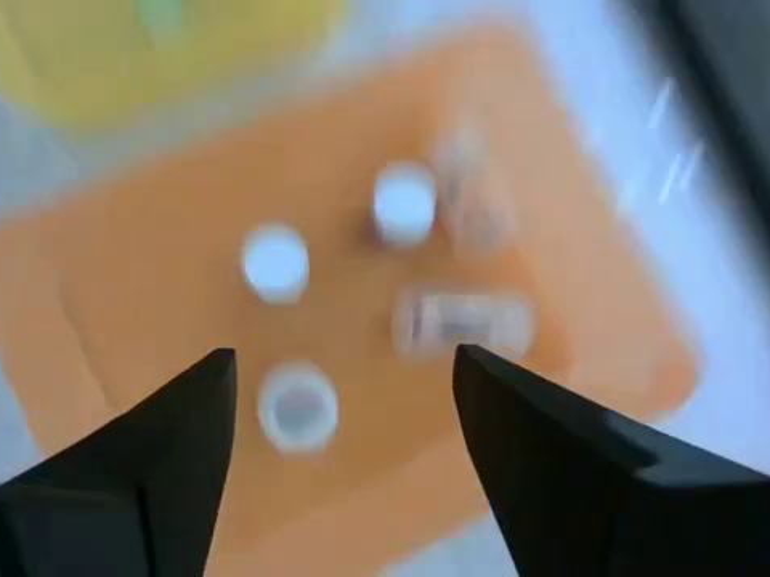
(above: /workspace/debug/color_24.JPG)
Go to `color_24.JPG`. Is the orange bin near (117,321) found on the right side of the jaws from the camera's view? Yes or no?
no

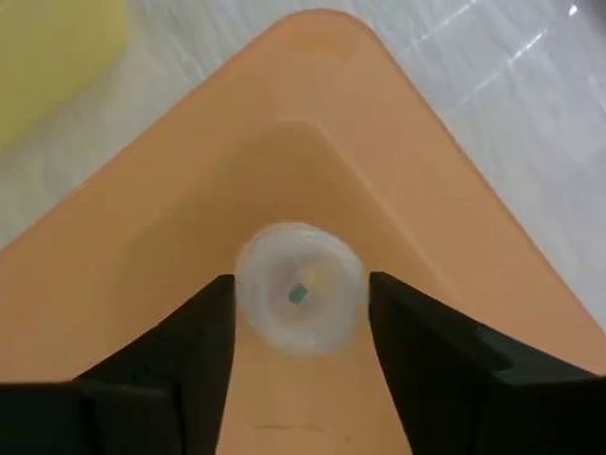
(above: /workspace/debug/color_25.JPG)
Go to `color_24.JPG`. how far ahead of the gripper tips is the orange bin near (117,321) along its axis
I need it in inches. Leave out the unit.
6.0

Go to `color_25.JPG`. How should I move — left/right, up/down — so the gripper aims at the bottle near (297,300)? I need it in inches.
left by 0.1 and down by 0.9

